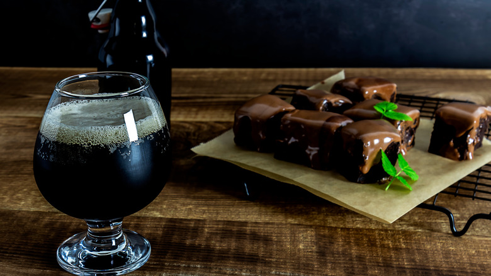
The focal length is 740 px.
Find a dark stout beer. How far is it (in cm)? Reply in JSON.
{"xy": [102, 156], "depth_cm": 47.4}
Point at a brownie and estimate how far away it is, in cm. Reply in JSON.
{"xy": [398, 124], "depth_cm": 68.7}
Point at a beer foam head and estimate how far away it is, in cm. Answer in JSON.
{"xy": [101, 120], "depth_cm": 47.7}
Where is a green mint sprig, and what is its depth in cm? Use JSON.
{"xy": [395, 171], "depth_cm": 60.4}
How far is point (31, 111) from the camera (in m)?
0.793
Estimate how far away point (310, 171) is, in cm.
64.1
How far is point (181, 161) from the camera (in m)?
0.676
